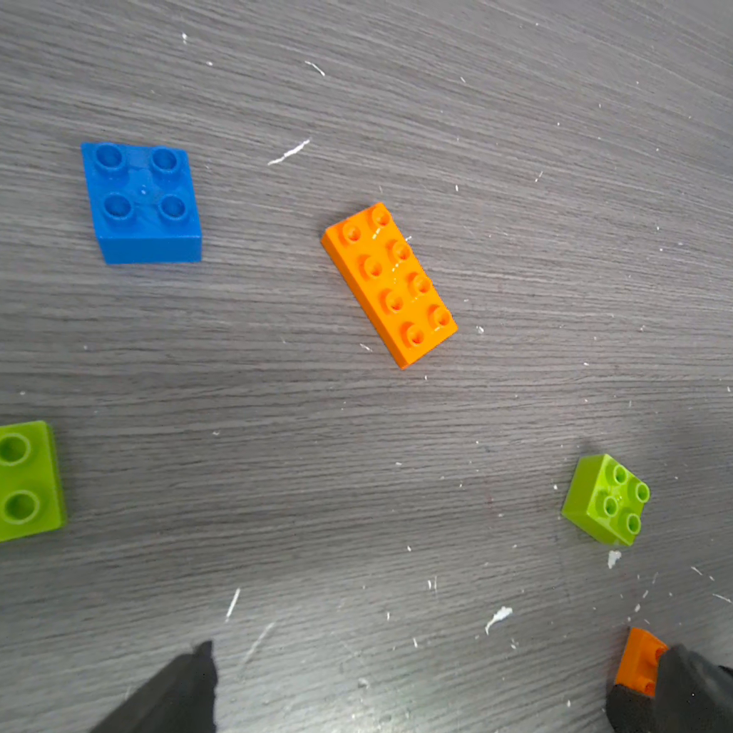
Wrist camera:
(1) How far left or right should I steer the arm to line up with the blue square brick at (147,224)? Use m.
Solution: It's 0.094 m to the left.
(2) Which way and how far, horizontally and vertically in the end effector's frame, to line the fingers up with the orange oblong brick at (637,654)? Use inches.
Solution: It's 4.1 in to the right and 4.7 in down.
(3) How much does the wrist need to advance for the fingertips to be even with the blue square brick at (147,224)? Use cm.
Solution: Estimated 10.8 cm.
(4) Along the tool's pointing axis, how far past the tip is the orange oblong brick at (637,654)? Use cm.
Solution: 9.8 cm.
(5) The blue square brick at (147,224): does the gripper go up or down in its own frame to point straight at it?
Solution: To aim directly at the blue square brick at (147,224), the end effector must shift, in its own frame, up.
